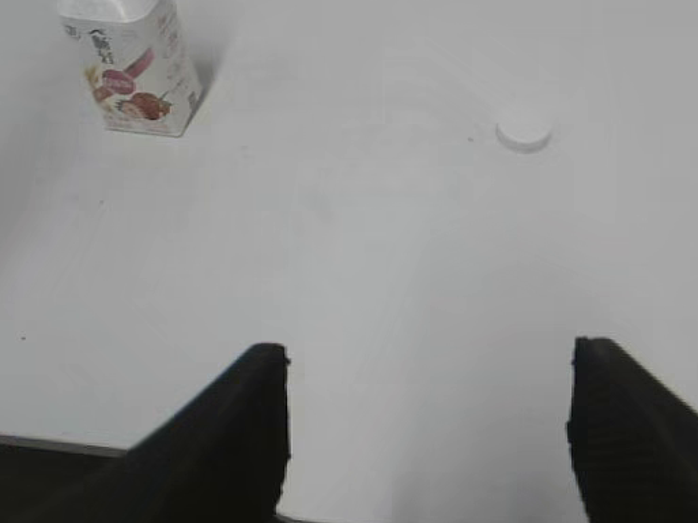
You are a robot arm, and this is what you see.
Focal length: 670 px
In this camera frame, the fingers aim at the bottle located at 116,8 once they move up.
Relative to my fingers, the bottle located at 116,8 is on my left.
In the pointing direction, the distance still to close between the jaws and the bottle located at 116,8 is 32 centimeters.
